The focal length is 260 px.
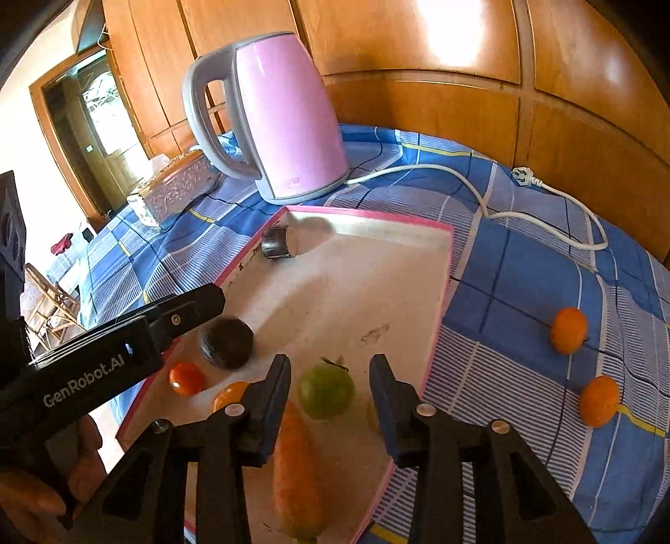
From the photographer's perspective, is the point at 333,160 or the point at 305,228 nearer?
the point at 305,228

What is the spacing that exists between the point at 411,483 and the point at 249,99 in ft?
1.268

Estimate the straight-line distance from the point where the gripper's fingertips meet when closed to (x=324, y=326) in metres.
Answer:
0.075

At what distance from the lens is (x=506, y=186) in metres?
0.280

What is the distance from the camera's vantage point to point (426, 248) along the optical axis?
0.757 ft

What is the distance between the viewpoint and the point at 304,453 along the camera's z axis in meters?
0.125

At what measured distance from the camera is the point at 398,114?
1.175ft

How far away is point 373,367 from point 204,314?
8.9cm

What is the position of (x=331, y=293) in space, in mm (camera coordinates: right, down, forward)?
(2, 1, 224)

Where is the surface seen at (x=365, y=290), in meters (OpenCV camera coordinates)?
(0.031, -0.001, 0.218)

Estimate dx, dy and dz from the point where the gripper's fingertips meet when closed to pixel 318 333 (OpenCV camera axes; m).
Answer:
(-0.009, -0.004, 0.071)

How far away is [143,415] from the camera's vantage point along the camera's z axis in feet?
0.507

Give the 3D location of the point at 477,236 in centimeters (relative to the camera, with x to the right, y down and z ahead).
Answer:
(15.0, -5.6, 22.5)

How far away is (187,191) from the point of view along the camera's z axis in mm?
421

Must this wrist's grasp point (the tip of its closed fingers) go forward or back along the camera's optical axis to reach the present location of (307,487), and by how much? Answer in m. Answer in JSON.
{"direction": "back", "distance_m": 0.022}

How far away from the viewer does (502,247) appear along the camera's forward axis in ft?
0.687

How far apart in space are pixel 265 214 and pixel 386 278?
20.4 cm

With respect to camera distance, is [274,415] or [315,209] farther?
[315,209]

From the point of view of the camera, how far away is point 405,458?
63mm

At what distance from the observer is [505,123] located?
260 mm

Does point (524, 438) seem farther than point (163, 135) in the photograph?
No

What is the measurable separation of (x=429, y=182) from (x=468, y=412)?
0.282 m

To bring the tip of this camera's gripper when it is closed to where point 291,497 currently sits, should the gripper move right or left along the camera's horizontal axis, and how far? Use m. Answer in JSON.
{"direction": "left", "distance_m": 0.021}

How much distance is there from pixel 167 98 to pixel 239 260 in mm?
944

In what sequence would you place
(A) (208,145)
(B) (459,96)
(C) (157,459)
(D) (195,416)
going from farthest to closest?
1. (B) (459,96)
2. (A) (208,145)
3. (D) (195,416)
4. (C) (157,459)

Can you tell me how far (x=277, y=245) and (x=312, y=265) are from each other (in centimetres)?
4.0

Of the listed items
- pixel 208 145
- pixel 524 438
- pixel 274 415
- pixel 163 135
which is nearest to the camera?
pixel 274 415
